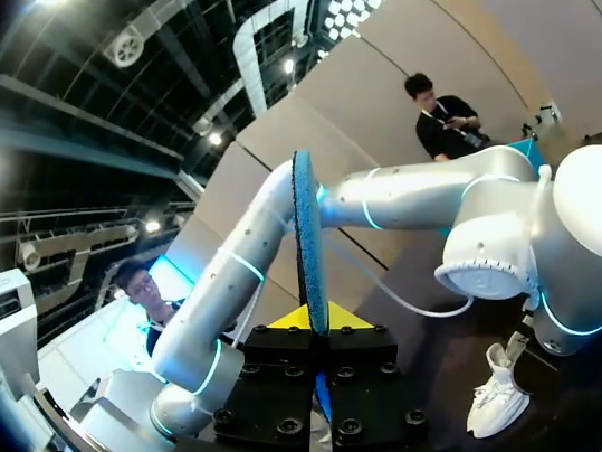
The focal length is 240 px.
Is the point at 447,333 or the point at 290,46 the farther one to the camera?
the point at 290,46

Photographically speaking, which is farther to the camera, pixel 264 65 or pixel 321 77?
pixel 264 65

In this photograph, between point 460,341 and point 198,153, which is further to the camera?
point 198,153

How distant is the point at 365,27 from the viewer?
143.8cm

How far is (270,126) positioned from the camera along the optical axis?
1677mm

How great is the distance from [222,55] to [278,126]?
4121mm

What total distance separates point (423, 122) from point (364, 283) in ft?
4.422

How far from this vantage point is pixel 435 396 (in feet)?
1.224

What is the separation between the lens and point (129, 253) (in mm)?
5230

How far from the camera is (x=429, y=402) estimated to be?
0.373m

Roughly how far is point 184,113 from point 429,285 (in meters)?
6.069

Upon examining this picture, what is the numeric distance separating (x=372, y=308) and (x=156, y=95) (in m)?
5.226

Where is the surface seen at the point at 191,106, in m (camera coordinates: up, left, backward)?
(2.877, 2.773, -4.835)

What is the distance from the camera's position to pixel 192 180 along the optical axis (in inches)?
227.66

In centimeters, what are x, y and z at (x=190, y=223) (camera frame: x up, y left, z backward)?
(1.8, 99.1, -194.5)

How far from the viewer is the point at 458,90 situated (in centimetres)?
146.8

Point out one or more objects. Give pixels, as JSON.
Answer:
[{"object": "shoe", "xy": [496, 395]}, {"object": "insole", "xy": [306, 233]}]

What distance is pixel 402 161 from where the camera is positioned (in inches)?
71.81
